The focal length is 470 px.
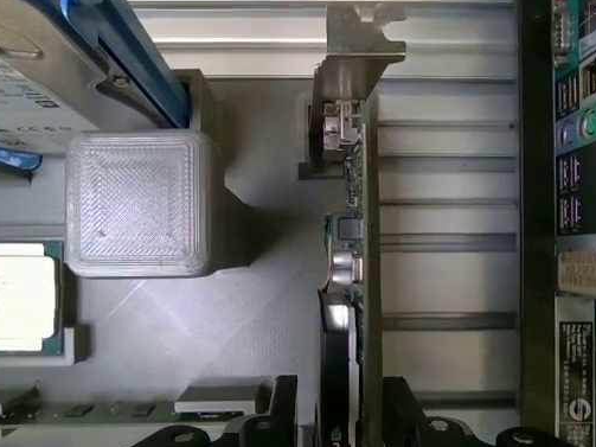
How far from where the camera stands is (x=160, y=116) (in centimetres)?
17.6

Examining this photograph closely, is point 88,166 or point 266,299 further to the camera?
point 266,299

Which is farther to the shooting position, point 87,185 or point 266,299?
point 266,299

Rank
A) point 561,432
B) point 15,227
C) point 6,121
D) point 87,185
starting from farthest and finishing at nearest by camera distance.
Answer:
point 15,227 → point 561,432 → point 6,121 → point 87,185

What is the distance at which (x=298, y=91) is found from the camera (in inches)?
9.22

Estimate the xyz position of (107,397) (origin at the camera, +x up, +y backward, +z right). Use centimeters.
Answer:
(-8.4, -22.3, -9.2)

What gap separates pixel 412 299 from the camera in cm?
23.0

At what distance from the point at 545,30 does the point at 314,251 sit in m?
0.148

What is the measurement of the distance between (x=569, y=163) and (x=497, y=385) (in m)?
0.111

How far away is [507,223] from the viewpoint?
0.231 metres

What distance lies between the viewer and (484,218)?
9.13 inches

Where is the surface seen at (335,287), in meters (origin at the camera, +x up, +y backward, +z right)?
(-0.022, -0.160, 0.013)

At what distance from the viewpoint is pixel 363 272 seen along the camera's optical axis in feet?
0.488

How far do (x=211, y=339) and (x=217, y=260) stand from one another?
0.137m

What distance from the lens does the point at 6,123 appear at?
7.01 inches

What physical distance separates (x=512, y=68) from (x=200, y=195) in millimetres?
206

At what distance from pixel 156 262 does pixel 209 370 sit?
0.487 ft

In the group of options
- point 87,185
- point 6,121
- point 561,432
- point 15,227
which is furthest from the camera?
point 15,227

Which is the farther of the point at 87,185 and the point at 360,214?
the point at 360,214

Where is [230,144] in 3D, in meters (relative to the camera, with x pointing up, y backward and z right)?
(0.038, -0.230, -0.033)

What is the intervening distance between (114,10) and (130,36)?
0.012 m

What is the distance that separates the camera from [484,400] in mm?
225

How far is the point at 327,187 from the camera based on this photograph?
0.753ft
